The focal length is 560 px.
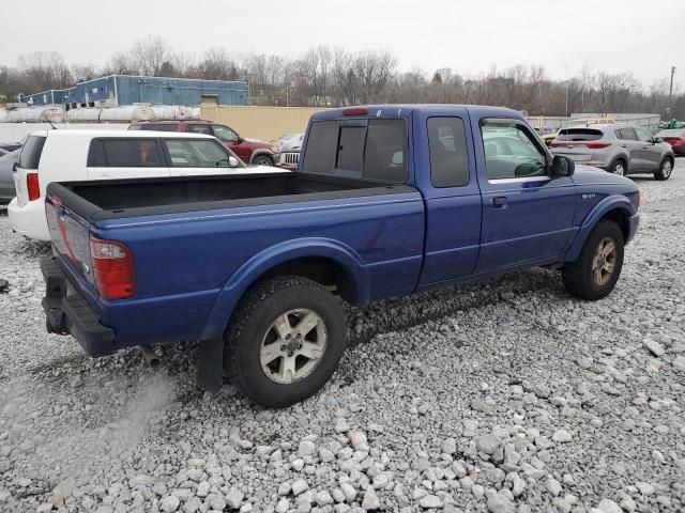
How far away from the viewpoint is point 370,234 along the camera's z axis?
145 inches

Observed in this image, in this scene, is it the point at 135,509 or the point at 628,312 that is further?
the point at 628,312

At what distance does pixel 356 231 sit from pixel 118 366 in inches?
83.2

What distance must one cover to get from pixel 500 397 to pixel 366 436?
1.03m

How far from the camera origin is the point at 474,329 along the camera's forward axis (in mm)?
4867

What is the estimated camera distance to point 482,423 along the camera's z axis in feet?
11.3

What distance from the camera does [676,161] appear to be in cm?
2370

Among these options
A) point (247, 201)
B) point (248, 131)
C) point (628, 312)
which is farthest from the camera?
point (248, 131)

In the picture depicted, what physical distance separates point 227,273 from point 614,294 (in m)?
4.40

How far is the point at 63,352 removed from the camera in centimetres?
443

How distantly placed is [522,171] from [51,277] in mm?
3719

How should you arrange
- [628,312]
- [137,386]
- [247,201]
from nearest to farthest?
[247,201] → [137,386] → [628,312]

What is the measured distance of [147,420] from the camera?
349 cm

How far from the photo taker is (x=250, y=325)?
10.8 feet

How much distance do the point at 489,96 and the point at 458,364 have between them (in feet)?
265

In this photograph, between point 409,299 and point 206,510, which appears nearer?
point 206,510

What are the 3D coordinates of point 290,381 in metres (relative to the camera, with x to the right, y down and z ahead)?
(-0.33, 0.79, 3.56)

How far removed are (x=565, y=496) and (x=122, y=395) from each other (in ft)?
9.19

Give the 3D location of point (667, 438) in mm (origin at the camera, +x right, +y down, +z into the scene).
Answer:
(1912, 1074, 3285)

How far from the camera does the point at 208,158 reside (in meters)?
8.60

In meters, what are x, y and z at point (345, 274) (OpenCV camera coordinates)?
(0.02, 0.12, 3.79)

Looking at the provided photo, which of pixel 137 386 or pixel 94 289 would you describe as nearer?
pixel 94 289

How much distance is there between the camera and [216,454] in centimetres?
317
